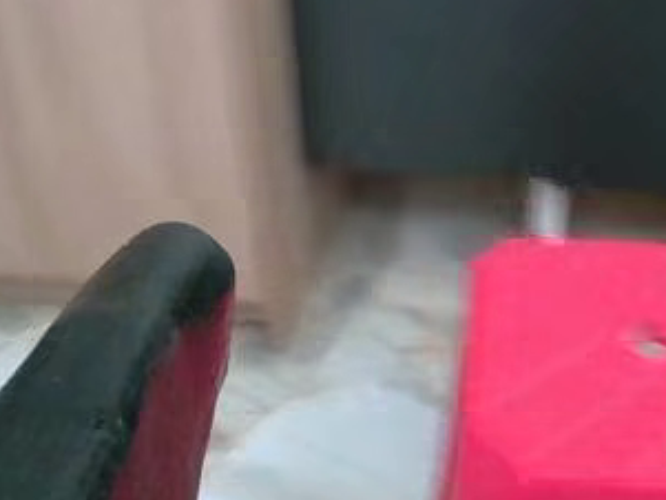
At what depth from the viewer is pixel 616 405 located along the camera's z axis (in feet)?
1.963

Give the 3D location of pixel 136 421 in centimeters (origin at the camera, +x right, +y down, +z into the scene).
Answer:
(-1.4, 1.3, 6.7)

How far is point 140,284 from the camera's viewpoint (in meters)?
0.081

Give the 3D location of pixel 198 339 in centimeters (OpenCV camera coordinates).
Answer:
(-1.3, 0.9, 8.8)

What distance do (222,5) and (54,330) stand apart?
98.4 centimetres

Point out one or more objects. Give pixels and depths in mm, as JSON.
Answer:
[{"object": "stool", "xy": [609, 370], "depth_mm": 626}]

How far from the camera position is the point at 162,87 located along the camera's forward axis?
1.090 metres

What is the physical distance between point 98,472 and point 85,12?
107.1 centimetres

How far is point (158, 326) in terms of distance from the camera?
76 mm

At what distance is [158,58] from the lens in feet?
3.510

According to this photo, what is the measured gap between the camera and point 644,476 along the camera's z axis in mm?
551

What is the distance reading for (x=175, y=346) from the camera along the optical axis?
0.078 meters

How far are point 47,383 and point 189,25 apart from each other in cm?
101.4

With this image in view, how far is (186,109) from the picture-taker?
1.101 m
